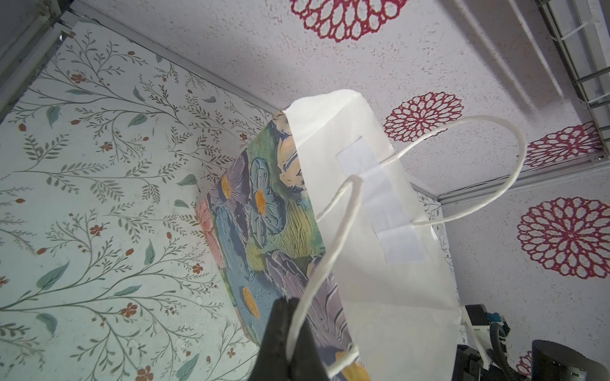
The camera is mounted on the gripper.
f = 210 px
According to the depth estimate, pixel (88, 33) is 0.336 meters from the camera.
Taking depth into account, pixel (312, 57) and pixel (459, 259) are 0.860 meters apart.
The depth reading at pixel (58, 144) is 0.279 meters.
